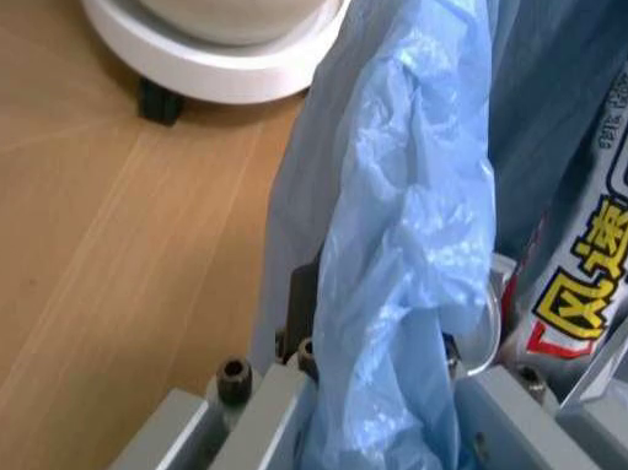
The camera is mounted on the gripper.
From the surface at (436, 7), how far is the surface at (425, 84)?
[a] 17 mm
[b] 45 mm
[c] 28 mm
-> a
Let me know the depth of the surface at (381, 167).
[a] 135 mm
[b] 205 mm
[c] 89 mm
[d] 311 mm
-> c
Do you think the surface at (193, 205) or the surface at (425, 84) is closer to the camera?
[a] the surface at (425, 84)
[b] the surface at (193, 205)
-> a
Which is the more distant of the surface at (215, 52) and the surface at (436, 7)?
[a] the surface at (436, 7)
[b] the surface at (215, 52)
-> b
